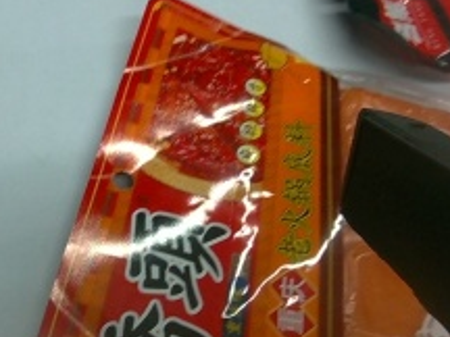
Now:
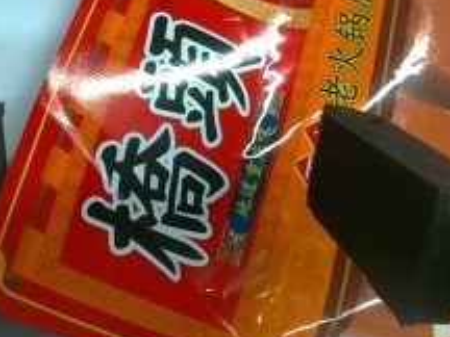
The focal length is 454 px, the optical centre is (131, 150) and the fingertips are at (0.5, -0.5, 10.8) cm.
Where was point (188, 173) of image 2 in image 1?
out of view
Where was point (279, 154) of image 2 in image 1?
[253, 310]
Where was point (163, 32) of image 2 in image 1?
[143, 224]
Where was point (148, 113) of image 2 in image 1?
[138, 293]
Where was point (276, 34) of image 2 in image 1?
[235, 207]
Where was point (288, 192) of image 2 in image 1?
out of view
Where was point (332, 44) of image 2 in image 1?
[283, 208]
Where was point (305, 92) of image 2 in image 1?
[267, 253]
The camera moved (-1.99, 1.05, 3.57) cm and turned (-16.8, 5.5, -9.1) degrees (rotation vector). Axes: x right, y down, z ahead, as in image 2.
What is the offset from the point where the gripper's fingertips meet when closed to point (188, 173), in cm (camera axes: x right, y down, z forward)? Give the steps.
In image 1: out of view, so can't triangulate
Depth ~ 11.4 cm
Right of the camera = (x - centre x) * depth / focal length = (188 - 131) * 11.4 / 454 = 1.4 cm
Down from the camera = (y - centre y) * depth / focal length = (173 - 150) * 11.4 / 454 = 0.6 cm
Offset = (right, down, depth) - fingertips = (1.4, 0.6, 11.4) - (0.5, -0.5, 10.8) = (0.9, 1.1, 0.6) cm
Between the fingers? maybe
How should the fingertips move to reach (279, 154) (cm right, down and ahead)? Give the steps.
In image 1: (253, 310)
Lens distortion: small
Corrected for the turn = (253, 310) rotated by (16.8, -5.5, 9.1) degrees = (187, 182)
Parallax in x = 187 - 279 = -92 px
Pixels from centre = 187 - 131 = 56 px
Depth = (focal length * move right - pixels from centre * move ahead) / parallax = (454 * (-1.99) - 56 * 3.57) / (-92) = (-903.46 - 199.92) / (-92) = -1103.38 / (-92) = 12.0 cm
Right of the camera = (x - centre x) * depth / focal length = (279 - 131) * 12.0 / 454 = 3.9 cm
Down from the camera = (y - centre y) * depth / focal length = (154 - 150) * 12.0 / 454 = 0.1 cm
Offset = (right, down, depth) - fingertips = (3.9, 0.1, 12.0) - (0.5, -0.5, 10.8) = (3.4, 0.6, 1.2) cm
Between the fingers? maybe
